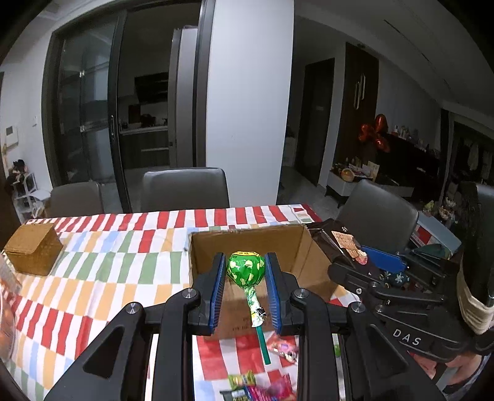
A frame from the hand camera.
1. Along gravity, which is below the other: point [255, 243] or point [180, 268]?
It's point [180, 268].
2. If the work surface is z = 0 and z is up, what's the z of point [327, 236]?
It's 26.6 cm up.
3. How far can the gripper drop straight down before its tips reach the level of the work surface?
The tips are 26.1 cm up.
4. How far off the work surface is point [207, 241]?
Its height is 13.0 cm.
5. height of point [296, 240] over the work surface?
Its height is 11.1 cm.
